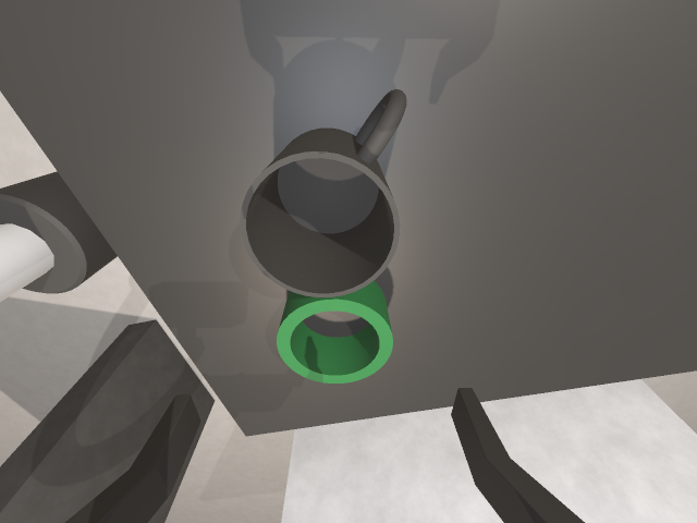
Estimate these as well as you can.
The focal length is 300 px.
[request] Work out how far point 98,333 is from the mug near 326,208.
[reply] 165 cm.
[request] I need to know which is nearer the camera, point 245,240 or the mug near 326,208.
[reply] Point 245,240.
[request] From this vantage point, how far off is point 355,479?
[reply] 51 cm.
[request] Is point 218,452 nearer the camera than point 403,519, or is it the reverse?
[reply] Point 403,519.
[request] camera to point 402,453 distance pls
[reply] 52 cm.
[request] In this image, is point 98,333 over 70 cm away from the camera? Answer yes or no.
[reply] Yes.
